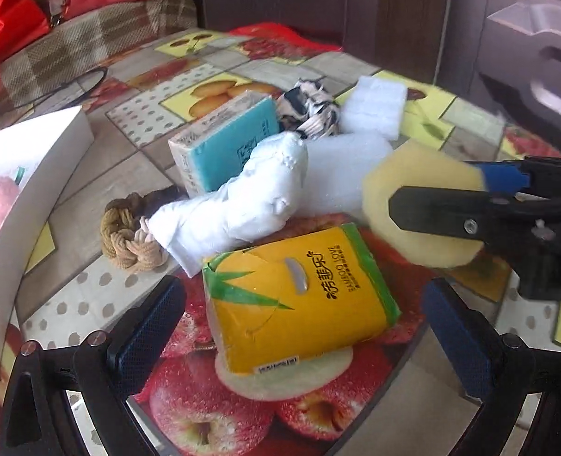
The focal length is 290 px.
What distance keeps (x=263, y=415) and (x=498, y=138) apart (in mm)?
298

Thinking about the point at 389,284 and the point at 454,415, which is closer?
the point at 454,415

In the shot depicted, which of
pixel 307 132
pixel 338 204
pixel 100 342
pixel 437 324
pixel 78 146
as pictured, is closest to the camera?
pixel 100 342

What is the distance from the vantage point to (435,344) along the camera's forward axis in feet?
0.38

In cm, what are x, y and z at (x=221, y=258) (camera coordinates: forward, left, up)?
(11.9, 2.5, -1.3)

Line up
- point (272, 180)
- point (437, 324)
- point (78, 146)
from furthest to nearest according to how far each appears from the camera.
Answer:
point (78, 146), point (272, 180), point (437, 324)

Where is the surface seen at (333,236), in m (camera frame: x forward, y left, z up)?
(0.126, -0.024, -0.004)

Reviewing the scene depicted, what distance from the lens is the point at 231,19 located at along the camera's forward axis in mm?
654

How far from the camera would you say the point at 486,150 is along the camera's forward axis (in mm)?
201

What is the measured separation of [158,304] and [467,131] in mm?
280

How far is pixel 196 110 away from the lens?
0.27 m

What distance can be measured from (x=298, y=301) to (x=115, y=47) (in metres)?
0.71

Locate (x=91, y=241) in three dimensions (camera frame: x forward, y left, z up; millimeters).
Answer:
(167, 132, -12)

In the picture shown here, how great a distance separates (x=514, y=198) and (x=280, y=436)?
13.0 cm

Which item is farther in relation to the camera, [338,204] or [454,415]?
[338,204]

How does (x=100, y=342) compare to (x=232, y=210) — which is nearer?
(x=100, y=342)

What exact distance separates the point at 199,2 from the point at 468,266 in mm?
839

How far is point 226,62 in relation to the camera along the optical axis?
343 millimetres

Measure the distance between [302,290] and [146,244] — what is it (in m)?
0.09

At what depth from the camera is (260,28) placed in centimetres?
65.9

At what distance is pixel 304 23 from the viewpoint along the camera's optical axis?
1.991 ft

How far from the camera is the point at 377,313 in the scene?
0.10m

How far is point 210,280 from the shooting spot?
0.376 ft
